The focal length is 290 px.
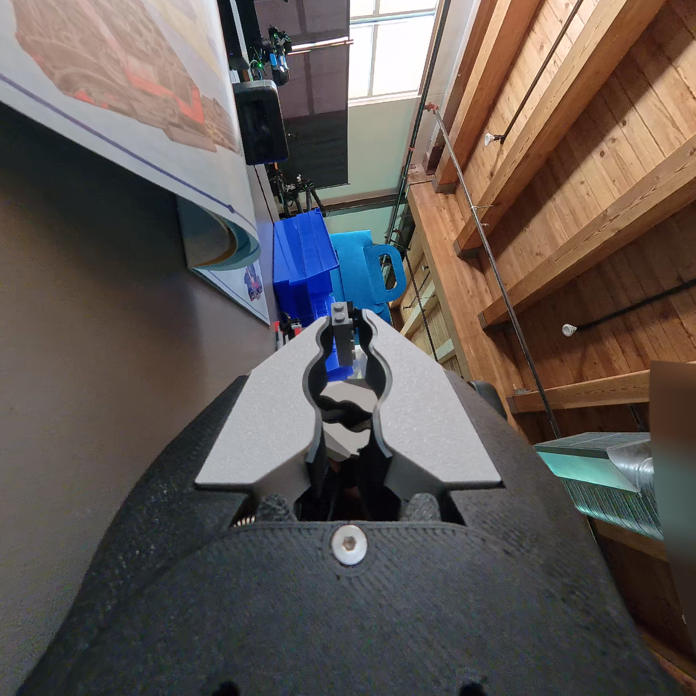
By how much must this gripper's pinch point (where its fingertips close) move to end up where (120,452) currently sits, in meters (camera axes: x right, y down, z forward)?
(-0.062, 0.044, -0.073)

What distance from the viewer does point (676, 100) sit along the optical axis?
74.64 inches

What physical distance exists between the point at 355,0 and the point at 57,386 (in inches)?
177.94

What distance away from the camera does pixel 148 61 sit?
0.090 meters

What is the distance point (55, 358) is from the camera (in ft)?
0.214

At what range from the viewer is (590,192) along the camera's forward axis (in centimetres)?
258.2

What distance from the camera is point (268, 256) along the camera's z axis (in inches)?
17.28

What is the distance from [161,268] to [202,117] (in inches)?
2.29

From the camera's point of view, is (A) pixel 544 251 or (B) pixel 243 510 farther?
(A) pixel 544 251

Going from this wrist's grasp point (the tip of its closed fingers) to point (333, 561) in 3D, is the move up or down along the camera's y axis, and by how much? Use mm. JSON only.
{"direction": "down", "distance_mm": 52}

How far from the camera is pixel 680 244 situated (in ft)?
6.636

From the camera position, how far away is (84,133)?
0.068 m

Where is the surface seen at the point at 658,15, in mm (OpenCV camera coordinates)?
(2025, -2169, 1903)

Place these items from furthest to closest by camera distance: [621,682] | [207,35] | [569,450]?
1. [569,450]
2. [207,35]
3. [621,682]

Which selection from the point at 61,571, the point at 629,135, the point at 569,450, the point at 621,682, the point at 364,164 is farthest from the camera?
the point at 364,164

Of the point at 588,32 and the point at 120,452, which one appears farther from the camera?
the point at 588,32

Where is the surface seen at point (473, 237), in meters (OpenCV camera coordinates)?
(1.767, -1.543, 4.096)

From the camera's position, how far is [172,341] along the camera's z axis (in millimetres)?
117

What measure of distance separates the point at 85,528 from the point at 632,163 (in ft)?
11.141

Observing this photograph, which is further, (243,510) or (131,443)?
(131,443)

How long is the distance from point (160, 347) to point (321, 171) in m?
5.135

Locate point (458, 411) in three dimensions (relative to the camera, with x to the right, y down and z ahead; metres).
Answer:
(0.031, 0.018, 0.081)

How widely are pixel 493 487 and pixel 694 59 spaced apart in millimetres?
3241

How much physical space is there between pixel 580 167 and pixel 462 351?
7.634 ft

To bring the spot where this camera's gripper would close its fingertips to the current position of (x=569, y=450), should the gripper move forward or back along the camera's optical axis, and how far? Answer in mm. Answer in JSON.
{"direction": "forward", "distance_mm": 1856}

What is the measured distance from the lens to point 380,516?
201 mm

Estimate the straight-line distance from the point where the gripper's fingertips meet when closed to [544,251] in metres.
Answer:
3.871
